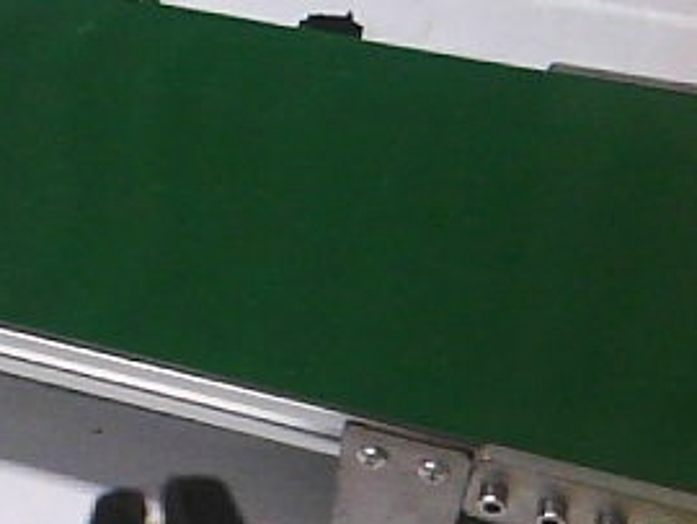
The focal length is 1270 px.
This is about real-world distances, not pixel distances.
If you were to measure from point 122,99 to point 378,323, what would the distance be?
0.117 meters

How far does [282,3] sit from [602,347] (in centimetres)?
25.8

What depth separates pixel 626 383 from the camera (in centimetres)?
34.6

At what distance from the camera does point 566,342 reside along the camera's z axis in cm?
35.3

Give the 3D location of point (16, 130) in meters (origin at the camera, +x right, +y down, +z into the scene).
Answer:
(-0.104, -0.041, 0.389)

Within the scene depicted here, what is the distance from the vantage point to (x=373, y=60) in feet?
1.383

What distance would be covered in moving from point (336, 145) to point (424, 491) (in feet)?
0.369

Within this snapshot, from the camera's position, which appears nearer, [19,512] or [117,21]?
[19,512]

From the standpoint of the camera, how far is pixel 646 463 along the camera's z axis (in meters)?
0.330

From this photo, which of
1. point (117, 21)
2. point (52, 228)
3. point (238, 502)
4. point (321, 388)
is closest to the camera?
point (321, 388)

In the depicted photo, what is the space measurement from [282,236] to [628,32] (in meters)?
0.245

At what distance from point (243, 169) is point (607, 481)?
138mm

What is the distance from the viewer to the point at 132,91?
0.405 metres

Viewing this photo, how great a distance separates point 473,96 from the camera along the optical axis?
414 mm

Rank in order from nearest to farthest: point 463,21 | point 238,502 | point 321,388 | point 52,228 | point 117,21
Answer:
point 321,388, point 52,228, point 238,502, point 117,21, point 463,21

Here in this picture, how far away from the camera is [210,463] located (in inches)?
15.77

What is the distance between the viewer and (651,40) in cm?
55.3

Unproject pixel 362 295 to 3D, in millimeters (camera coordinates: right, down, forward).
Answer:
(4, 9, 358)

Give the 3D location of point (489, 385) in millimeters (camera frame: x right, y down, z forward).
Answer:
(36, 32, 342)

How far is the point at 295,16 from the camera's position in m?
0.547

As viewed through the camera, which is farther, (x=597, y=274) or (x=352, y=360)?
(x=597, y=274)

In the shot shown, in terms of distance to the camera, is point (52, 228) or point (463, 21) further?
point (463, 21)

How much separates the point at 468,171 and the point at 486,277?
0.041m
